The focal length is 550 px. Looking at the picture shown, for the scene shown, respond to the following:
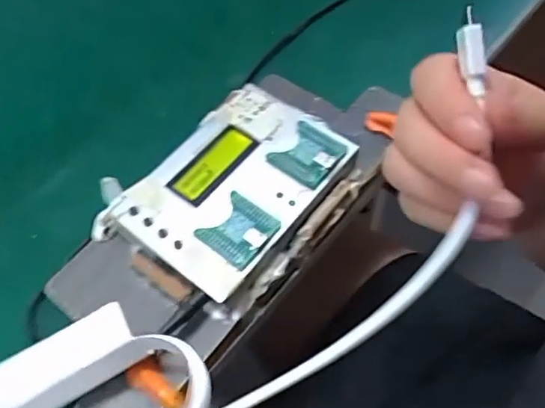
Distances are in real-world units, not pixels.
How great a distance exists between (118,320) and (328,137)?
0.18 meters

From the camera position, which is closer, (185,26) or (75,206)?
(75,206)

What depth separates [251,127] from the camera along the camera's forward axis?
38.5cm

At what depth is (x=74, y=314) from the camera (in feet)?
1.14

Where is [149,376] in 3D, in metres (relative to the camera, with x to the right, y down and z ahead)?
(-0.069, 0.098, 0.311)

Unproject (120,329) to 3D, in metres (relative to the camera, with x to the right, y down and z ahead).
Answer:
(-0.081, 0.067, 0.295)

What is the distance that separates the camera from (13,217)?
0.41m

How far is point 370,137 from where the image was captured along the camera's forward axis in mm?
410

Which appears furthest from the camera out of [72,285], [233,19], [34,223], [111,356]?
[233,19]

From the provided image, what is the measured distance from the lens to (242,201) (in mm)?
352

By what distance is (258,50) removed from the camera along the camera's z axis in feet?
3.00

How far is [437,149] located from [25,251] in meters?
0.31

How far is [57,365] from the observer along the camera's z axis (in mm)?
292

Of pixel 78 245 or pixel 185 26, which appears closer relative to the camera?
pixel 78 245

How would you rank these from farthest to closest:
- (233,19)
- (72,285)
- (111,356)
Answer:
1. (233,19)
2. (72,285)
3. (111,356)

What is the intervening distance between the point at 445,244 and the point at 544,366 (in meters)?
0.12

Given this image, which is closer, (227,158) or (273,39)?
(227,158)

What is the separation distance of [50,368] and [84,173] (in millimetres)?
172

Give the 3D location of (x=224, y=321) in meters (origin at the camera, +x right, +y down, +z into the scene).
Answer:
(-0.029, 0.073, 0.340)

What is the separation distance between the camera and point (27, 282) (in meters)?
0.38

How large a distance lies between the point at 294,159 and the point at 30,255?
19.9 cm

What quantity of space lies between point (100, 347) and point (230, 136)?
0.16 m

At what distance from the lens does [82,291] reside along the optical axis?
13.92 inches
